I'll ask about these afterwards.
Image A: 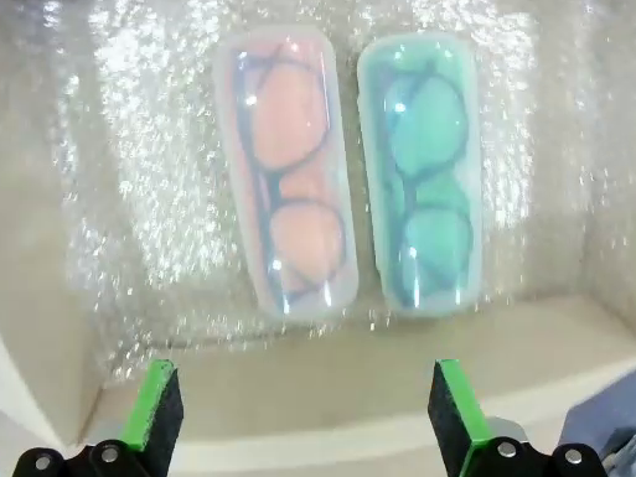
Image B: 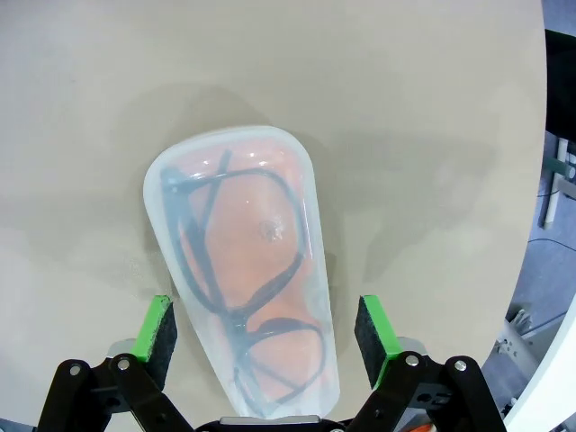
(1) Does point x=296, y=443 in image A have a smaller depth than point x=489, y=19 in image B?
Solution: No.
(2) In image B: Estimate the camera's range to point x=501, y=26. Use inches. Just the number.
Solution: 4.6
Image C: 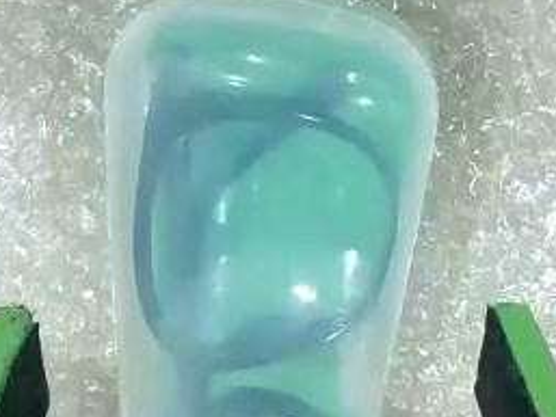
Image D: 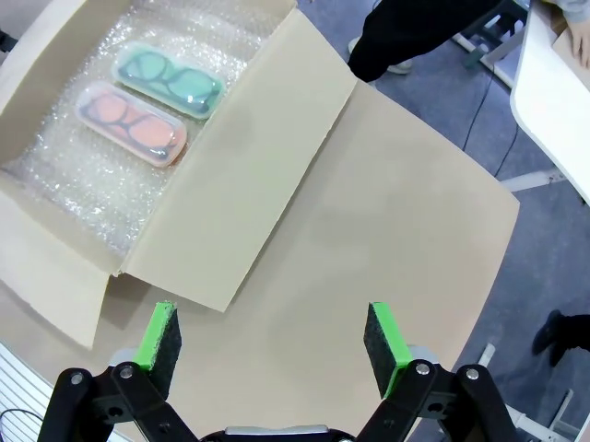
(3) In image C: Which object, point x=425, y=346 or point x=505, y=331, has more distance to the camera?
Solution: point x=425, y=346
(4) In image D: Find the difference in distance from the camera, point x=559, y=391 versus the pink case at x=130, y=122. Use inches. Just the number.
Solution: 42.2
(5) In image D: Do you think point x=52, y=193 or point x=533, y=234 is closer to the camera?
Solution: point x=52, y=193
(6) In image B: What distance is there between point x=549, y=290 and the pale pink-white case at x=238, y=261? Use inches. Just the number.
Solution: 89.9
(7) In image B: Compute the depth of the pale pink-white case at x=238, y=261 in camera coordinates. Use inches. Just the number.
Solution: 4.9
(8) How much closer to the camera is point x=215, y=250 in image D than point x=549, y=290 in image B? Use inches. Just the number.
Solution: 48.8
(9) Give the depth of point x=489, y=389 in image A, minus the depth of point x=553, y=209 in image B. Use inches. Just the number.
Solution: -41.4
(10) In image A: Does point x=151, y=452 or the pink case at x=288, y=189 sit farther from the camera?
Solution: pink case at x=288, y=189
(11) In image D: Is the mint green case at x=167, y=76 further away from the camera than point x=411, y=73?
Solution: No.
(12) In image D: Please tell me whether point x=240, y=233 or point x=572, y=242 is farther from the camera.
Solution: point x=572, y=242
